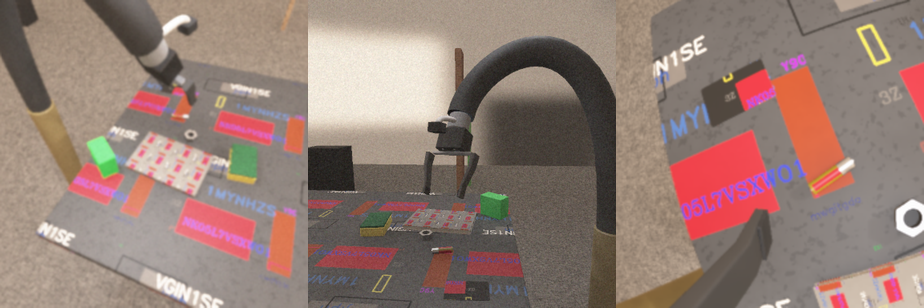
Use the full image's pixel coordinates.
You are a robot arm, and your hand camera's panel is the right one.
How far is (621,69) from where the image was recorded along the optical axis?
1368mm

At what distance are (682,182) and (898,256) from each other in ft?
0.847

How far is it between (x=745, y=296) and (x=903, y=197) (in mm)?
209

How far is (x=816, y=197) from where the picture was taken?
285 mm

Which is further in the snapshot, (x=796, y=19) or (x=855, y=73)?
(x=796, y=19)

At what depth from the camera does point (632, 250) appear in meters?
1.197

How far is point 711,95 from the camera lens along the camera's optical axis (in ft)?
1.100

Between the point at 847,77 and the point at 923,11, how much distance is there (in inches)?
5.43

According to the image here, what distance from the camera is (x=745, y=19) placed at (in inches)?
13.42

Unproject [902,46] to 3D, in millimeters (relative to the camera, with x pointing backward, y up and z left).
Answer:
(-278, 126, -150)

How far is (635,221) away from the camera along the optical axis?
1.208m

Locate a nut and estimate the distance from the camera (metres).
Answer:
[919, 222], 0.242 metres

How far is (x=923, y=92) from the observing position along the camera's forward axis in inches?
10.45

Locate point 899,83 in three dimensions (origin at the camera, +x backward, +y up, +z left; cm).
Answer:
(-27.4, 7.7, -14.1)

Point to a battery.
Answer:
(832, 174)

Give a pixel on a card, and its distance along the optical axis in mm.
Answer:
(737, 92), 326 mm

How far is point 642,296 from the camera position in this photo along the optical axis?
0.471 meters

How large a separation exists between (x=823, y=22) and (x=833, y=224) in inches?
9.28
